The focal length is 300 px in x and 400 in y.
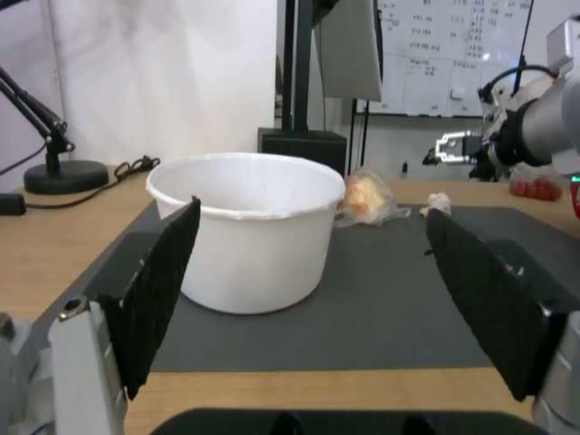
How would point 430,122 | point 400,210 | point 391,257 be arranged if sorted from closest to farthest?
point 391,257, point 400,210, point 430,122

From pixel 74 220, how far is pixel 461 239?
21.72 inches

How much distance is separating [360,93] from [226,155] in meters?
1.66

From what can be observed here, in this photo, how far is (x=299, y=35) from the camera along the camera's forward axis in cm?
87.0

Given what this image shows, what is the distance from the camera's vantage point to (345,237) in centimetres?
47.3

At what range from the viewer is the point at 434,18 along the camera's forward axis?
2756 mm

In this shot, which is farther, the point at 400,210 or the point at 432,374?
the point at 400,210

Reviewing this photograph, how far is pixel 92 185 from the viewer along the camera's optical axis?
60.0cm

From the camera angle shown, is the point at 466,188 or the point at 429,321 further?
the point at 466,188

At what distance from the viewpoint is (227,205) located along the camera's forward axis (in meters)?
0.45

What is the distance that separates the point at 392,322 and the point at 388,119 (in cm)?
316.1

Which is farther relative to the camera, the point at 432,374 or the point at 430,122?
the point at 430,122

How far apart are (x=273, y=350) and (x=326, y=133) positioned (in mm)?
547

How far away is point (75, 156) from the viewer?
78.0cm

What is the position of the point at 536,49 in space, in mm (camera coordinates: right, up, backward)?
(2500, 1280, -2939)

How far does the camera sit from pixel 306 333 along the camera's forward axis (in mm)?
287

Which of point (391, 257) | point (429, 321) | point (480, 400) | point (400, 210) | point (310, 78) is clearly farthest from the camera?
point (310, 78)

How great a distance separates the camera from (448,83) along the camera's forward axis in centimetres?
294.2

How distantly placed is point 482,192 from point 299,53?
591 mm

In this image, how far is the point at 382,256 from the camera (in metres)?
0.43

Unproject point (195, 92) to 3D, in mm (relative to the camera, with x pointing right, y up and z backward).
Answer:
(-245, 246, -764)

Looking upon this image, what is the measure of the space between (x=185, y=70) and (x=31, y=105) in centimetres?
32.3

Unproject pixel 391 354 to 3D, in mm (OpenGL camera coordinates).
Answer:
(95, -95, -271)
